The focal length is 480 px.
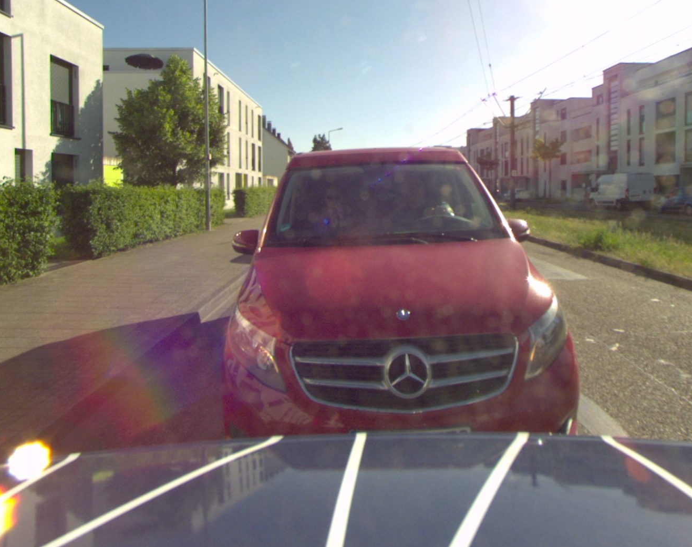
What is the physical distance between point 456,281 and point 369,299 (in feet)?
1.73

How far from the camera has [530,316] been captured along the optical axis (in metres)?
2.46

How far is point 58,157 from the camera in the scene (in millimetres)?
14392

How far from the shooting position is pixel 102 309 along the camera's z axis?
669 centimetres

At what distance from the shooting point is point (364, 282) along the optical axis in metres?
2.70

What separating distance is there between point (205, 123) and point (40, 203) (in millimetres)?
10583

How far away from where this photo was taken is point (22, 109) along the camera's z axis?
12.4 meters

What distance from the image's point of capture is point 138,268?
9659mm

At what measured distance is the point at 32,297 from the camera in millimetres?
7258

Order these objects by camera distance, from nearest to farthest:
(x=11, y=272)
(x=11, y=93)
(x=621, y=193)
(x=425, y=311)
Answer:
1. (x=425, y=311)
2. (x=11, y=272)
3. (x=11, y=93)
4. (x=621, y=193)

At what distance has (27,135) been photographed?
12.7 meters

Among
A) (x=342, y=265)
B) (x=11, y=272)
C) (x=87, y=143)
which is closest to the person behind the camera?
(x=342, y=265)

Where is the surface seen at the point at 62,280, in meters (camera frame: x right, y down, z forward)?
(-4.82, 0.06, 8.48)

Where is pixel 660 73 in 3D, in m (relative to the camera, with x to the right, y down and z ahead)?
(27.45, -17.35, 38.34)

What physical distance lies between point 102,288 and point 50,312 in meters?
1.37

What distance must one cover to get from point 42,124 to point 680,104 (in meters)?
41.6

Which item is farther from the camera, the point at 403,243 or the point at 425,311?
the point at 403,243

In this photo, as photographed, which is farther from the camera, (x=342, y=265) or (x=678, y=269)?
(x=678, y=269)

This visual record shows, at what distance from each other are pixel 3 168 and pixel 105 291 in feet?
23.4

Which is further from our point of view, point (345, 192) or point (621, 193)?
point (621, 193)

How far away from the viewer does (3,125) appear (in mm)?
11991

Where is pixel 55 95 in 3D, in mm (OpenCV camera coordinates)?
(-8671, -5359, 13963)

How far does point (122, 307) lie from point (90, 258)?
3.84m
